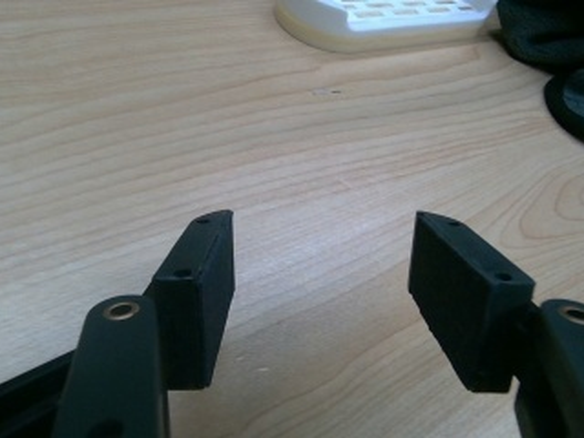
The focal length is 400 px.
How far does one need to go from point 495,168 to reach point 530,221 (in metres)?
0.033

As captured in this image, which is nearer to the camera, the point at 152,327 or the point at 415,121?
the point at 152,327

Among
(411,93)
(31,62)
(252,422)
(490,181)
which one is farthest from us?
(411,93)

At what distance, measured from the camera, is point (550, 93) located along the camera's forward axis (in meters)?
0.260

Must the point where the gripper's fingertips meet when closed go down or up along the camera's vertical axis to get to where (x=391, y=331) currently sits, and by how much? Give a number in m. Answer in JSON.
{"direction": "down", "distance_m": 0.030}

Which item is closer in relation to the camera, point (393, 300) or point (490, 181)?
point (393, 300)

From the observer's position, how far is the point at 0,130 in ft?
0.475

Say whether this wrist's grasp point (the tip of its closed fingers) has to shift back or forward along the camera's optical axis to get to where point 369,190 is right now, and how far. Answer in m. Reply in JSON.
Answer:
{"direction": "forward", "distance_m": 0.058}

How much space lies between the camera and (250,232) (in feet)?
0.475

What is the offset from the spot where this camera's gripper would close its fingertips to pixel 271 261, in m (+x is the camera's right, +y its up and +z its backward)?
(-0.015, -0.007, -0.026)

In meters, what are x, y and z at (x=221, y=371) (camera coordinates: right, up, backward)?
(-0.020, -0.044, -0.114)

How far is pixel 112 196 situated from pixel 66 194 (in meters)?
0.015

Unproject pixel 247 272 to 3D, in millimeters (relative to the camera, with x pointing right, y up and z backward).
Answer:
(-15, -18, -135)

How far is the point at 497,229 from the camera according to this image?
0.580 ft

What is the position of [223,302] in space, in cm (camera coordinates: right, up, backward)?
(-1.5, -1.9, -8.9)

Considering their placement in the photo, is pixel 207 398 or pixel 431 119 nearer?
pixel 207 398

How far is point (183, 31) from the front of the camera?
20.9 centimetres

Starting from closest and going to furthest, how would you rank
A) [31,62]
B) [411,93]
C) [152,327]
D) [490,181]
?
[152,327], [31,62], [490,181], [411,93]

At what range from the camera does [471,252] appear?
0.080 m

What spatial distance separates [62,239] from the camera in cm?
12.6

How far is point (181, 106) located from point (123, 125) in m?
0.027

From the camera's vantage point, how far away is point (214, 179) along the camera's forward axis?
15.5cm

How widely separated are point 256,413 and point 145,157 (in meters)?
0.101

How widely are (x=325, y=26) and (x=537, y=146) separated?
13.7cm

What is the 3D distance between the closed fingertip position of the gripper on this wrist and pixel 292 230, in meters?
0.037

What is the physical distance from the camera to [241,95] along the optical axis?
189 mm

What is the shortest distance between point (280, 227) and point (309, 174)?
0.032m
